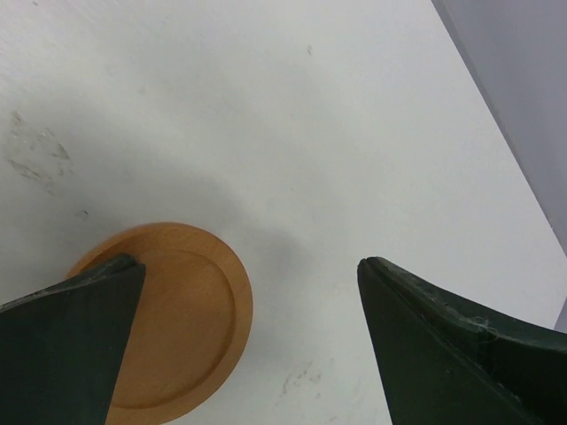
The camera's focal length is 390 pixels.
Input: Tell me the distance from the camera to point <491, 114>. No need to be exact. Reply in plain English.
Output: The range from the camera to point <491, 114> is 298 mm.
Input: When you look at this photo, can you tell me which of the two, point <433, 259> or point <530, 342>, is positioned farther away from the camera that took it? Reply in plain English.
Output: Of point <433, 259> and point <530, 342>, the camera is farther from point <433, 259>.
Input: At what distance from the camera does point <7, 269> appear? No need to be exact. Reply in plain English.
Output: The scene depth at point <7, 269> is 127 mm.
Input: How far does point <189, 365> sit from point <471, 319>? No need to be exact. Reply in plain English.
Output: distance from point <471, 319> to point <189, 365> is roughly 124 mm
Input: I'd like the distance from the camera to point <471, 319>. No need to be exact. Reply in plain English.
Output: The distance between the lens and point <471, 319> is 82 mm.
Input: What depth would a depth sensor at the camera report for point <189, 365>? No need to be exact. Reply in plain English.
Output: The estimated depth of point <189, 365> from the camera is 166 mm.
